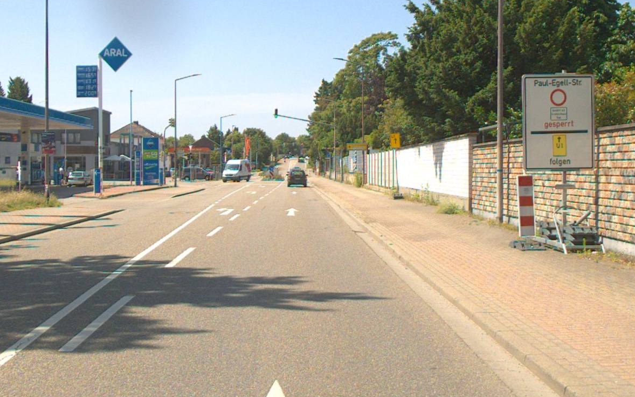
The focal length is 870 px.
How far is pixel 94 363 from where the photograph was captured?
6737mm

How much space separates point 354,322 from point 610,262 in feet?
19.1

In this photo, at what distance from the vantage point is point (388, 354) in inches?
286

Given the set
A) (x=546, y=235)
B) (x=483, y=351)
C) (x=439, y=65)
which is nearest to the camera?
(x=483, y=351)

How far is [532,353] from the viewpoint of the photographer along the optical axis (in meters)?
7.07

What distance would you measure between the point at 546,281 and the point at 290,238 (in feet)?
28.3

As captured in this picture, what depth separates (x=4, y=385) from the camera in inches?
245

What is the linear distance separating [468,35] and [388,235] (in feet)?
41.6

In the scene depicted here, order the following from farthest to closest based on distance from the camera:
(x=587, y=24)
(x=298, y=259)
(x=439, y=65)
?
(x=587, y=24)
(x=439, y=65)
(x=298, y=259)

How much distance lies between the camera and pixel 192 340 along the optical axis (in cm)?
773

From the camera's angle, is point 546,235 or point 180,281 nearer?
point 180,281

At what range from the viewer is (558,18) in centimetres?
3197

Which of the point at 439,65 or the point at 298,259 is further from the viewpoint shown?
the point at 439,65

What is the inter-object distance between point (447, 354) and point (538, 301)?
2.74 m

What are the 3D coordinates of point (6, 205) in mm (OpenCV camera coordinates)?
(-11084, 239, 30720)

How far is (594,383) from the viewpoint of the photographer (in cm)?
605

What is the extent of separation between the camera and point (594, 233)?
14732 mm

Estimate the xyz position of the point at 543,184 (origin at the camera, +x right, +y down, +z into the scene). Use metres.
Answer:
(4.87, -0.29, 18.96)

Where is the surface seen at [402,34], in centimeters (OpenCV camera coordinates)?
(306, -563, 3125)

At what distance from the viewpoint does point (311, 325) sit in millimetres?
8620

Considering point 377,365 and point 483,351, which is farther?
point 483,351

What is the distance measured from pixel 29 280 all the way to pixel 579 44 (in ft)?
76.2

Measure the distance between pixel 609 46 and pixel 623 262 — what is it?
22635 millimetres
